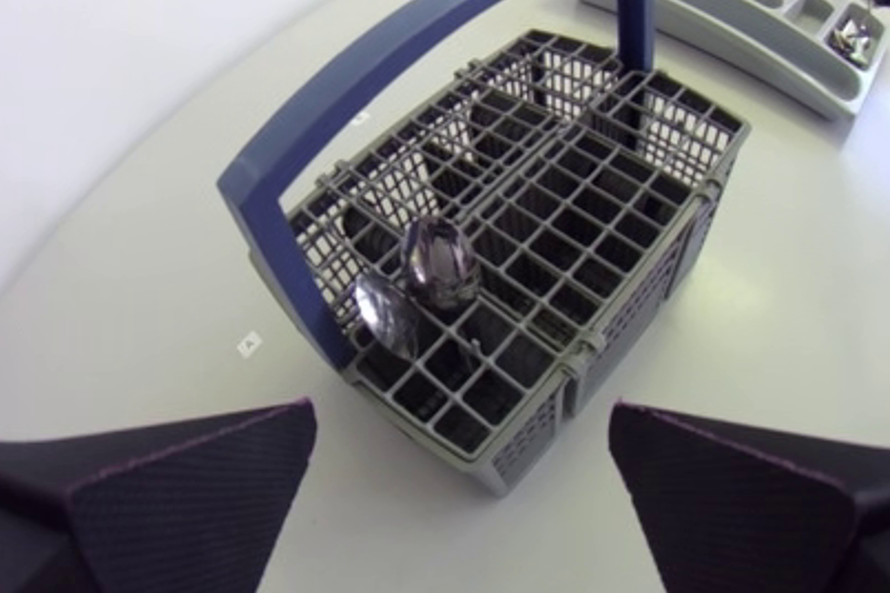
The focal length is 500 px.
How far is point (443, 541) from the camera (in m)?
0.254
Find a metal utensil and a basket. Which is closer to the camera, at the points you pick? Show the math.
Metal utensil: pixel (435, 251), depth: about 18.4 cm
Basket: pixel (563, 151), depth: about 22.0 cm
Comparison: 18.4 < 22.0
Answer: metal utensil
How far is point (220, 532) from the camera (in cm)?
6.7
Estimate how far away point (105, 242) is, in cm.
43.2
